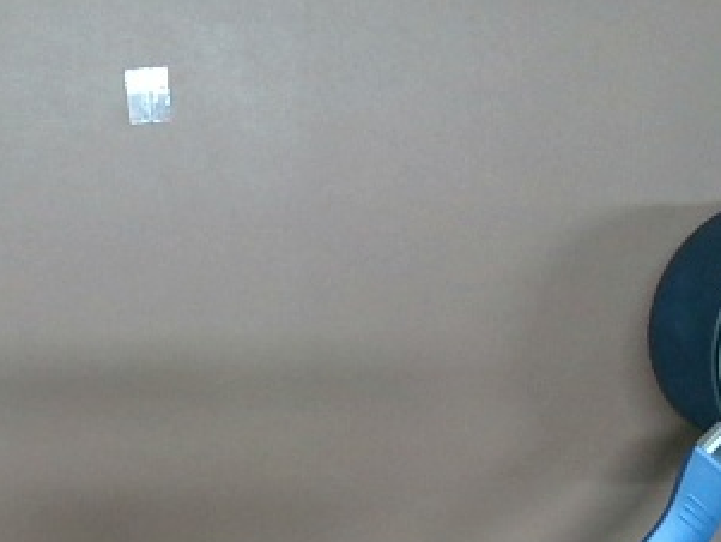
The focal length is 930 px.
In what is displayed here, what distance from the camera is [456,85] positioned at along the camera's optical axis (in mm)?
569

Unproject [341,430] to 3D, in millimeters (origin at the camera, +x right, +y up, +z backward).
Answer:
(-13, -99, -574)

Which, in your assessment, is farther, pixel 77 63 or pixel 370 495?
pixel 370 495

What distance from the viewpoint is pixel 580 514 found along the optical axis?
610 millimetres

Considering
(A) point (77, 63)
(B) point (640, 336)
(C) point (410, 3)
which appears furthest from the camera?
(B) point (640, 336)

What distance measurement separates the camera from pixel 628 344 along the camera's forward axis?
0.606 metres

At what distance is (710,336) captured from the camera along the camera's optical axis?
21.24 inches

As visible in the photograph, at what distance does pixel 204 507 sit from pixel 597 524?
0.255m

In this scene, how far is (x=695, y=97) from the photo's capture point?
59.9cm

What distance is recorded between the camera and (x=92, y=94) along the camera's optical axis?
1.729ft

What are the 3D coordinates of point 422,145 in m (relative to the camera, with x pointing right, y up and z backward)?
(0.034, 0.072, -0.568)

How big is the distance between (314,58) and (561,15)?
0.145 m

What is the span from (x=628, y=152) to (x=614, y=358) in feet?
0.410

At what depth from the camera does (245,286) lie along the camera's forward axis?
554 millimetres

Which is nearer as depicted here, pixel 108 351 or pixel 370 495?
pixel 108 351

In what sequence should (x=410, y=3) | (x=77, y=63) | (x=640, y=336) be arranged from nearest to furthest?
(x=77, y=63)
(x=410, y=3)
(x=640, y=336)

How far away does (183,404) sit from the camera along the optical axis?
0.552 metres

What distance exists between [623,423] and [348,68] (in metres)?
0.280

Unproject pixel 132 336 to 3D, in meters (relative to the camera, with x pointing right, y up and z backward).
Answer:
(-0.136, -0.039, -0.543)

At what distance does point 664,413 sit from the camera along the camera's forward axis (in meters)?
0.615

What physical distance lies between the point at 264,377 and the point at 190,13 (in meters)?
0.214

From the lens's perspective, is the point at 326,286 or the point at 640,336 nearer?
the point at 326,286

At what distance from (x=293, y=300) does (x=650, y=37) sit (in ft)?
0.845
